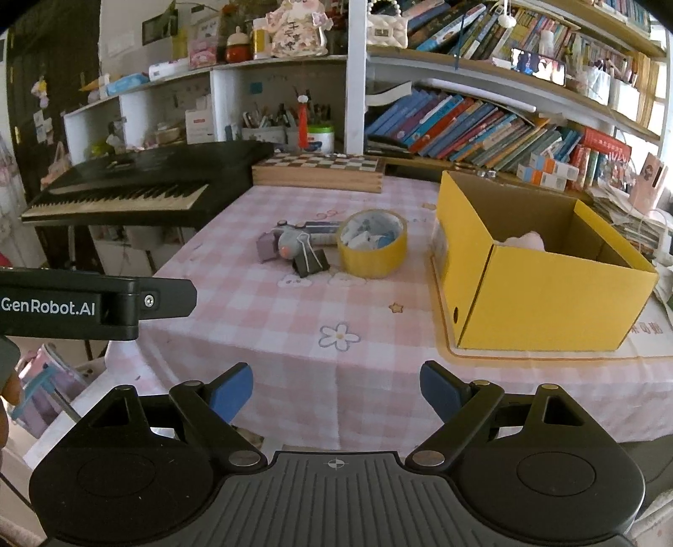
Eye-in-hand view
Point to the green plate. I can't answer that: there isn't a green plate in the photo.
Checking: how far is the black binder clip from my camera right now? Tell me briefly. Roughly 38.2 cm.
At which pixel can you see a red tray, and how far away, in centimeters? No red tray in view, so I can't say.
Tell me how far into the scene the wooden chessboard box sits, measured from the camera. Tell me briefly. About 61.3 cm from the camera.
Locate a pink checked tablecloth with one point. [294, 328]
